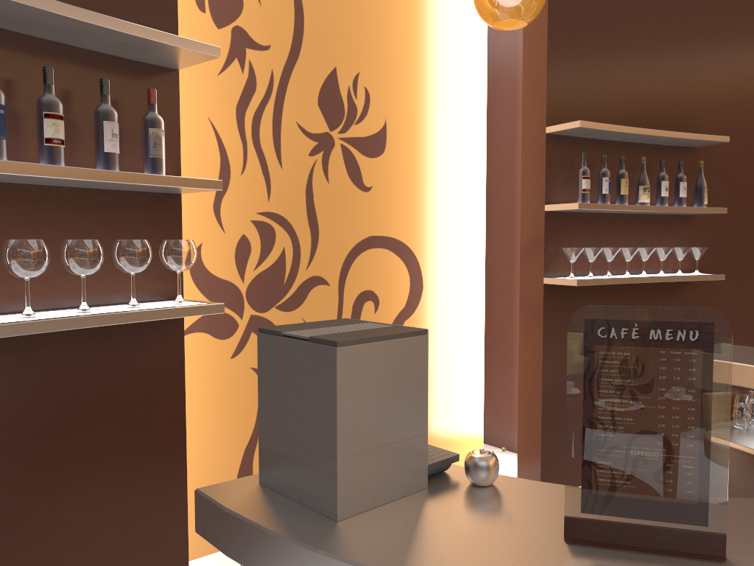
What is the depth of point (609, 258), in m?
3.843
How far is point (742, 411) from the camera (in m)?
2.765
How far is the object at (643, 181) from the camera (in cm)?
400.5
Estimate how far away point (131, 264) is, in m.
2.072
